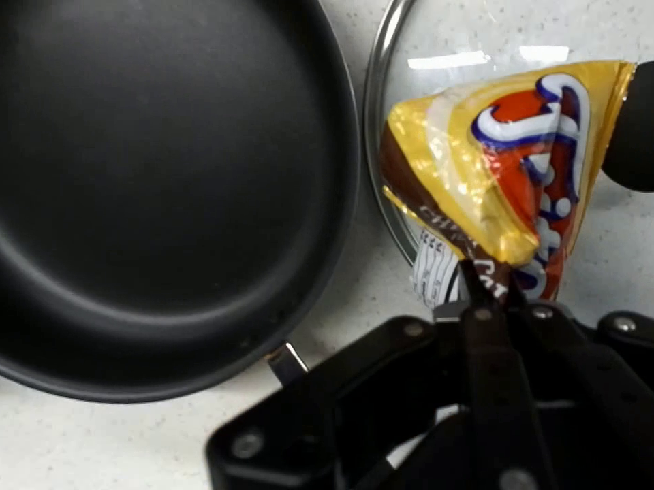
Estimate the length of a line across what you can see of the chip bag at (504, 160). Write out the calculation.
Real span ≈ 6.9 cm
Endpoints: (387, 119), (590, 190)
Span in pixels = sqrt((590 - 387)^2 + (190 - 119)^2) = 215 px
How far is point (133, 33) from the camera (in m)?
0.281
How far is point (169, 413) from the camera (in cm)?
34.6
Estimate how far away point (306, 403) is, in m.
0.096
